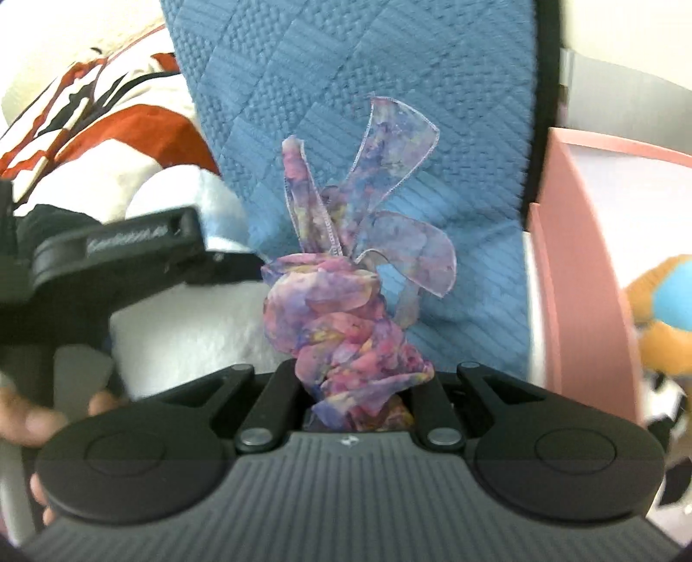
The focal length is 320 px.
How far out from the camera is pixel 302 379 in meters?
0.08

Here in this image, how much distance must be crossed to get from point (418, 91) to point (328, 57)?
0.268 feet

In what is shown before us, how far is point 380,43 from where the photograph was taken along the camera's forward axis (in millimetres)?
211

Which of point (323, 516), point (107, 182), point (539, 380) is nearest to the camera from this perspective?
point (323, 516)

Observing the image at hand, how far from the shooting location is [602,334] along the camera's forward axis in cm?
14.0

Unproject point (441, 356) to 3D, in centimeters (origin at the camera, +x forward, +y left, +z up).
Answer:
(22.9, -6.8, -6.6)

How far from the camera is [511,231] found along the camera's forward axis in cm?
28.6

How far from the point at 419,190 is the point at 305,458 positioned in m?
0.28

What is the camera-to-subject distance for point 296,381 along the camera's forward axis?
81 mm

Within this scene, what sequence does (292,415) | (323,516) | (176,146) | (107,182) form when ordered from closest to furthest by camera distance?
(323,516)
(292,415)
(107,182)
(176,146)

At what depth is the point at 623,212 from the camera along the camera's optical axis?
0.23 meters

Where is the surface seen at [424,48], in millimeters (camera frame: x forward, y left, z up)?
(204, -58, 172)

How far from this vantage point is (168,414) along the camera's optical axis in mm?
57

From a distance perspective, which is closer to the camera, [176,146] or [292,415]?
[292,415]

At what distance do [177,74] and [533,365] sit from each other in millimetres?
563

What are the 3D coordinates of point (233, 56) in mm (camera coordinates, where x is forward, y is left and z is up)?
(243, 112, 202)

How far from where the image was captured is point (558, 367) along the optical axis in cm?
19.2

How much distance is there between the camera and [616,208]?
232 mm

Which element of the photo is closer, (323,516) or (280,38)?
(323,516)

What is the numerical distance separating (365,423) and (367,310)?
3.2 centimetres

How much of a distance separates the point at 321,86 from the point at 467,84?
0.13 meters
